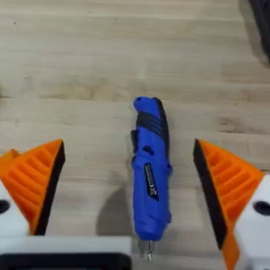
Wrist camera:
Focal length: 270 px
Q1. I need to know if pixel x=82, y=96 is closer than 0.25 metres to the camera.
A1. No

Q2. Out of the screwdriver at x=148, y=169 and pixel x=193, y=48, which is closer in? Use a full sentence.
A2. When the screwdriver at x=148, y=169 and pixel x=193, y=48 are compared by distance to the camera, the closer is the screwdriver at x=148, y=169.

Q3. Distance of pixel x=202, y=212 from the lens? Use a full sentence.
A3. In this image, the depth of pixel x=202, y=212 is roughly 0.389 metres.

Q4. How far away from the viewer does pixel x=111, y=185 sit? Use a full sentence.
A4. Seen from the camera, pixel x=111, y=185 lies at a depth of 0.401 metres.

Q5. Estimate how far from the lens pixel x=155, y=163 is. Use a full sentence.
A5. From the viewpoint of this photo, pixel x=155, y=163 is 0.371 metres away.

